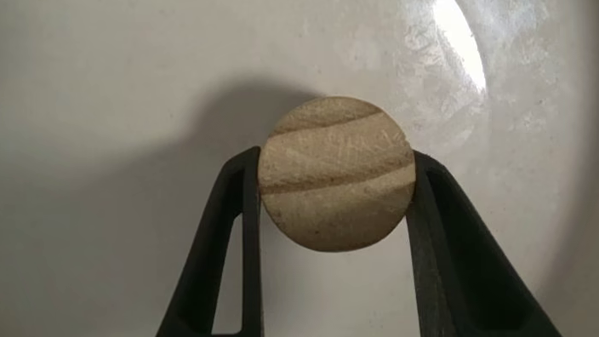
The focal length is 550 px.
How far from the camera would you say the spot at pixel (x=106, y=185) is? A rough figure will do. Don't use digits.
=> fourteen centimetres
Distance of the spot at pixel (x=251, y=1) from the lens? A rough figure will do. Don't use digits.
=> thirteen centimetres
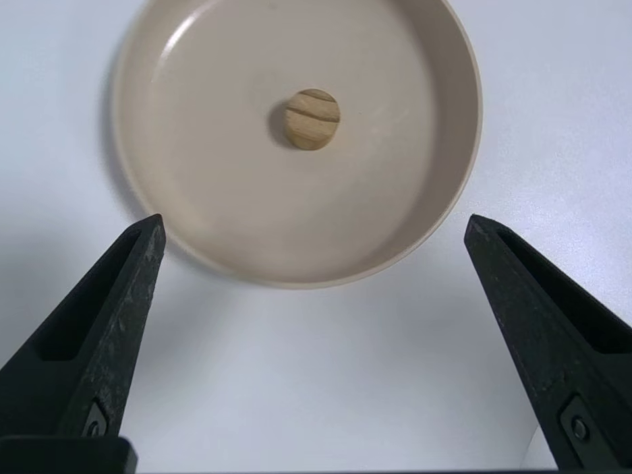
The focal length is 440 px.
How far from the camera would you say the plate seen at (x=187, y=165) is? A rough figure will do. Don't use digits.
=> twenty-seven centimetres
Distance of the spot at pixel (x=606, y=410) from the lens? A rough figure will do. Don't use digits.
=> eight centimetres
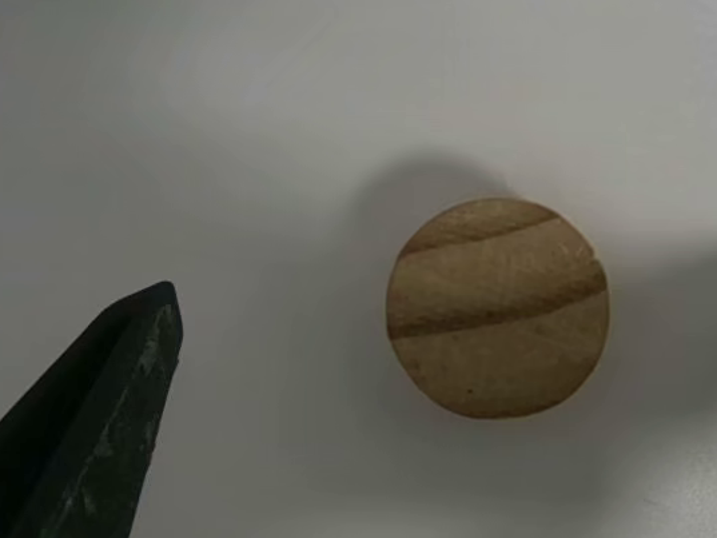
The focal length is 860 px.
How far from the camera would you say the small tan wooden knob seen at (x=498, y=307) is? A rough figure will do. Don't use digits.
=> twelve centimetres
Distance of the spot at pixel (x=24, y=271) from the lens? A rough figure will do. Don't use digits.
=> sixteen centimetres
